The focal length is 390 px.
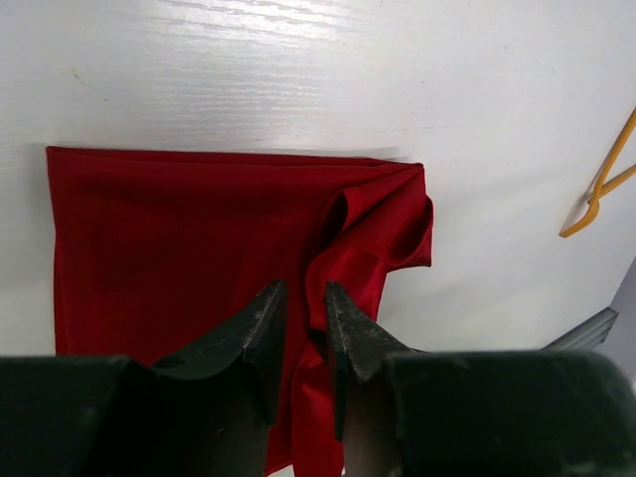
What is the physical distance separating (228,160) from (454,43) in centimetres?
13.9

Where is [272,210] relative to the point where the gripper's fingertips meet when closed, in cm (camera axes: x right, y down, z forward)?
(-1.7, -3.2, 3.2)

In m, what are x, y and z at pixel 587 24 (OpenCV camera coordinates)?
(0.184, -0.152, 0.266)

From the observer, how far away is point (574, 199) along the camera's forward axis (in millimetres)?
382

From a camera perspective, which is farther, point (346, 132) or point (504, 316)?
point (504, 316)

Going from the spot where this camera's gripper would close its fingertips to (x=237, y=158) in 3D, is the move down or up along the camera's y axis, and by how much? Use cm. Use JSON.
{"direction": "up", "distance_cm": 5.2}

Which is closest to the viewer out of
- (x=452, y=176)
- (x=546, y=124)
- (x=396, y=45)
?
(x=396, y=45)

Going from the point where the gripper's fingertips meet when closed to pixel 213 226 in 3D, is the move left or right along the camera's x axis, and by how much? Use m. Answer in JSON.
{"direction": "left", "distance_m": 0.041}

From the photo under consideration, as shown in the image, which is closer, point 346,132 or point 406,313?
point 346,132

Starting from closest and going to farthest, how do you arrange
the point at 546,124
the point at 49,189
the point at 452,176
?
the point at 49,189 < the point at 452,176 < the point at 546,124

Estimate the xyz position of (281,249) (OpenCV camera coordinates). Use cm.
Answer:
(-1.9, 0.3, 19.3)

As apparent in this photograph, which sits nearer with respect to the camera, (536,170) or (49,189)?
(49,189)

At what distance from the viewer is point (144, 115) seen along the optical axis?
0.138 m

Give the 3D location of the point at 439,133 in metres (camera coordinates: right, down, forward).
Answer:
(0.071, -0.066, 0.231)

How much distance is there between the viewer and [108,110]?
13.1 cm

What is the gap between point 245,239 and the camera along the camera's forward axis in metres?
0.180

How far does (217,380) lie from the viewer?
0.067 m

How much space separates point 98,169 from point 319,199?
0.097m

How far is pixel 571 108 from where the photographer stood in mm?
304

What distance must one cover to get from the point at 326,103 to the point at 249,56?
42mm

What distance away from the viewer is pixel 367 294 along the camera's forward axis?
0.228m

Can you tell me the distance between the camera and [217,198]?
0.163m

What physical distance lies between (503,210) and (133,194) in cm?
27.5

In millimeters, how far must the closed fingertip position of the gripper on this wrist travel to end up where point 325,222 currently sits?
56

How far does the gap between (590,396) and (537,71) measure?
28.6 cm

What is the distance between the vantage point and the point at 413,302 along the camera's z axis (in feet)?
0.973

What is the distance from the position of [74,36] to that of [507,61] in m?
0.229
